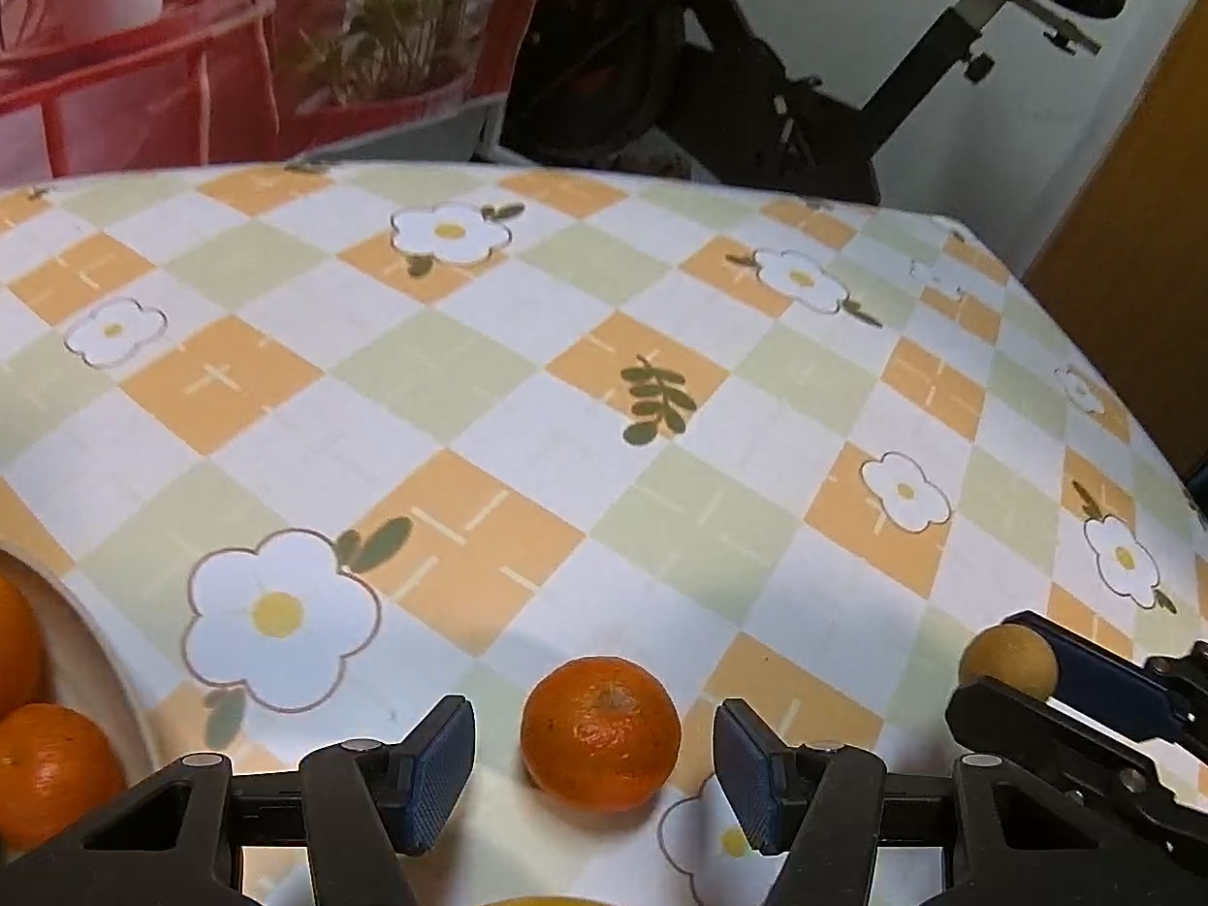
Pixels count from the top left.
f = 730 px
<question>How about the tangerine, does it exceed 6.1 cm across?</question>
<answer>No</answer>
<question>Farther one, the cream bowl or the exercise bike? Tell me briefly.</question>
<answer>Looks like the exercise bike.</answer>
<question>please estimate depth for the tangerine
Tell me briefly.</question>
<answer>Around 15.7 cm.</answer>
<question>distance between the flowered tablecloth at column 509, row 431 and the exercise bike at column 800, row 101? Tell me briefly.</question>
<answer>My estimate is 89.1 cm.</answer>
